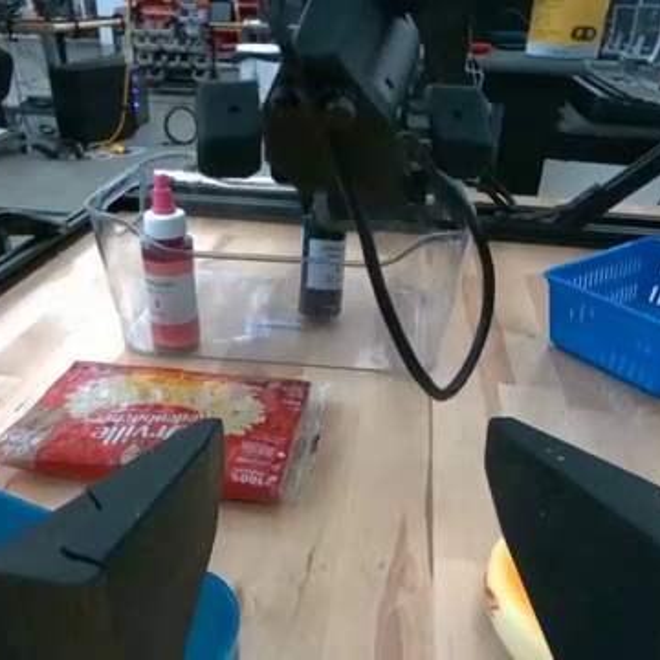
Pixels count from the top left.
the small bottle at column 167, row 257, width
approx. 3.2cm
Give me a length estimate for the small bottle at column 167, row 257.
approx. 11.7cm
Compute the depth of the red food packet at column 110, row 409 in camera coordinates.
approx. 33.3cm
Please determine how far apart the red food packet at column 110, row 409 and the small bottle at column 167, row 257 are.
approx. 10.4cm
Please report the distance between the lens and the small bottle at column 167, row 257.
approx. 37.9cm
